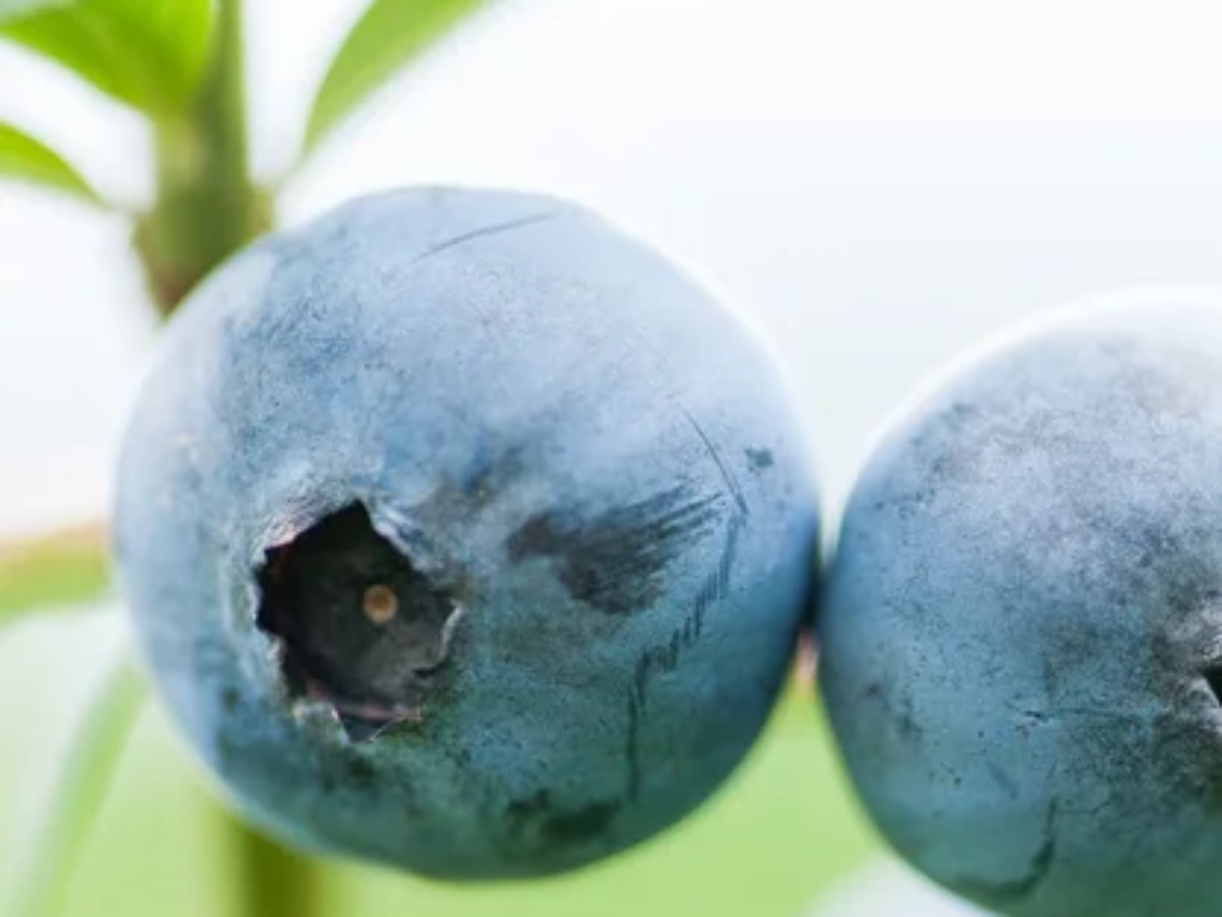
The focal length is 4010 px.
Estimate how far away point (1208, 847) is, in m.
0.093
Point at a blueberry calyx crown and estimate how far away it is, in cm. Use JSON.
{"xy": [353, 621], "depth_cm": 9.0}
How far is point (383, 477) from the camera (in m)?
0.087
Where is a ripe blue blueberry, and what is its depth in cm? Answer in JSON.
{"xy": [462, 536], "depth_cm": 8.7}
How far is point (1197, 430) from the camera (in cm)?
9.0
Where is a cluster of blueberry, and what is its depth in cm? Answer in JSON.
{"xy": [1020, 739], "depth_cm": 9.0}
